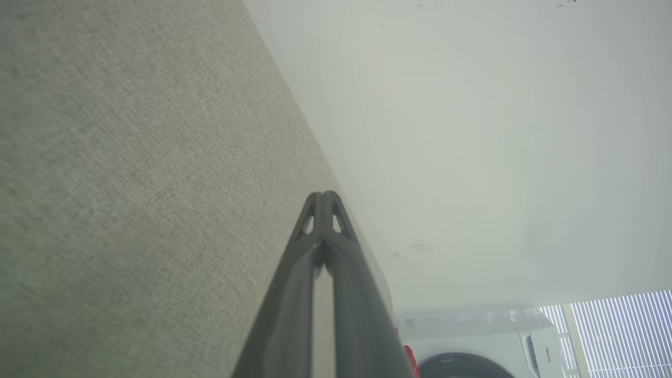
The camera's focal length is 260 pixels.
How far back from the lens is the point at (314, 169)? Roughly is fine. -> Depth: 0.38 m.
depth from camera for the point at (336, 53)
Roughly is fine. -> About 0.57 m from the camera.
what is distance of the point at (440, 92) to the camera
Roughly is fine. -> Somewhere near 0.60 m.
